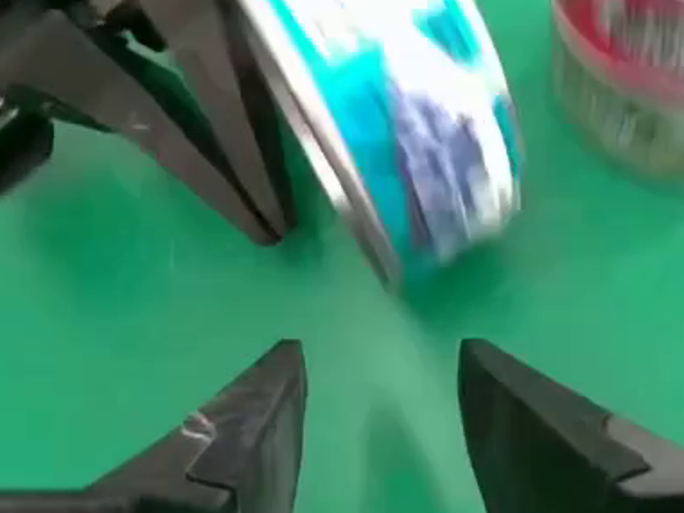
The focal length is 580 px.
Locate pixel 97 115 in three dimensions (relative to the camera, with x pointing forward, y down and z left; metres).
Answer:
(0.148, -0.036, 0.062)

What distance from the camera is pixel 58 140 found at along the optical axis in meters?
0.226

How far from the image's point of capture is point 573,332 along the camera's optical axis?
14.2cm

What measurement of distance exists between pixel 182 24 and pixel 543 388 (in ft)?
0.379

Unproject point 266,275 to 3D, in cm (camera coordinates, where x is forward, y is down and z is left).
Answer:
(17.4, 0.6, 2.2)

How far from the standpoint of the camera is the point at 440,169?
0.367 feet

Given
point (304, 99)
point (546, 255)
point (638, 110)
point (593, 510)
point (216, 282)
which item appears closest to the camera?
point (593, 510)

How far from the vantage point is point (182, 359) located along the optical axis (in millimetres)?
170

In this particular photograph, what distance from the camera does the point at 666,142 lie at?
13.5cm

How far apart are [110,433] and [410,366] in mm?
89

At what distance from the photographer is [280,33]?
0.105 m

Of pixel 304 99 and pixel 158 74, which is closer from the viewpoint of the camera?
pixel 304 99

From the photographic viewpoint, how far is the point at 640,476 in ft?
0.199

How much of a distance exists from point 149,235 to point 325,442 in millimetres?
92

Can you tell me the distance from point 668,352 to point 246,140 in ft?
0.368

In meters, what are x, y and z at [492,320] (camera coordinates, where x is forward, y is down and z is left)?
(0.149, 0.016, -0.038)

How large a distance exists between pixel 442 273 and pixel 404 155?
57mm

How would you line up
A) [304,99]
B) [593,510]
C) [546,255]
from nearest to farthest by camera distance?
[593,510] < [304,99] < [546,255]

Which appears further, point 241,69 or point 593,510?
point 241,69

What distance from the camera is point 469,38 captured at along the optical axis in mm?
111

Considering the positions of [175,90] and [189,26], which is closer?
[189,26]

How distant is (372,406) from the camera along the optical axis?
14.8cm

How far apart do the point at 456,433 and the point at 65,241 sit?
147 mm
